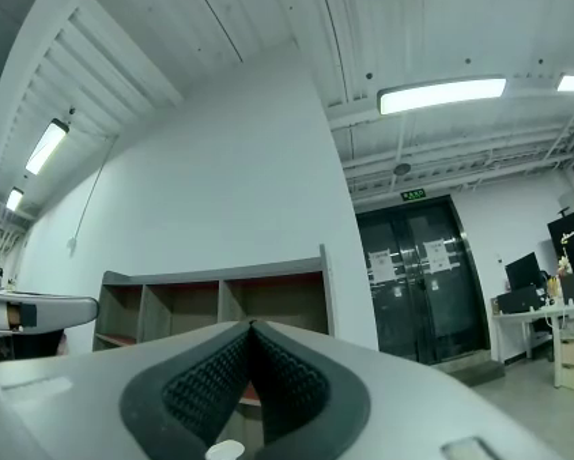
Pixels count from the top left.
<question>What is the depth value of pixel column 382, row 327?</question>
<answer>2.5 m</answer>
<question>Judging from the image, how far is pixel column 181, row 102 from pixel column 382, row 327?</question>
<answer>3.3 m</answer>
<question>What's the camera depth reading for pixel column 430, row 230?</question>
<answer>2.8 m</answer>
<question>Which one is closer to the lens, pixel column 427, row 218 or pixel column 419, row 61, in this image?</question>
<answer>Pixel column 419, row 61</answer>
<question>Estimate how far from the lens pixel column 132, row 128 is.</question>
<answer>1.5 m</answer>
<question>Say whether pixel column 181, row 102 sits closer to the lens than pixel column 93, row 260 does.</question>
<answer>No</answer>
